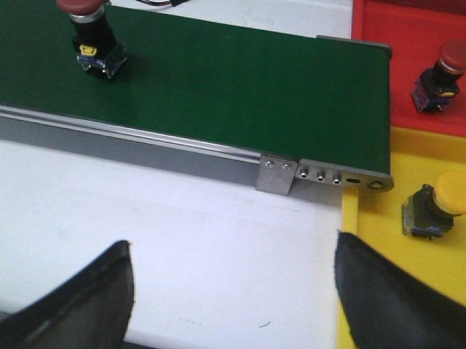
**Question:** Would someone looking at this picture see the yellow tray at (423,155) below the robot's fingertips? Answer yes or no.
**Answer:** no

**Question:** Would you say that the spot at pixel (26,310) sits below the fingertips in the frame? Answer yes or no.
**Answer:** yes

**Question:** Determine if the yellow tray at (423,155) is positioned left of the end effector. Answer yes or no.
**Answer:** no

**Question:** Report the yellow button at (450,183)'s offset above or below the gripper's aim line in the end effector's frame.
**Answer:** down 4.5 cm

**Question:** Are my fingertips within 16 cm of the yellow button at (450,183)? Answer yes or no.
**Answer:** no

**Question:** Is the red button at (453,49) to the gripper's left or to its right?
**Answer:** right

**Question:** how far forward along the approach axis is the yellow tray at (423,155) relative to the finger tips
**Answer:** ~27.1 cm

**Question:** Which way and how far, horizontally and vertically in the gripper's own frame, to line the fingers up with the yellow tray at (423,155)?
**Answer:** right 20.2 cm; down 5.5 cm

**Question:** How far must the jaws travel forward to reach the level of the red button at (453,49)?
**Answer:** ~28.4 cm

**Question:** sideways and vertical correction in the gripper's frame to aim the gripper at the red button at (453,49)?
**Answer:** right 21.9 cm; up 5.4 cm

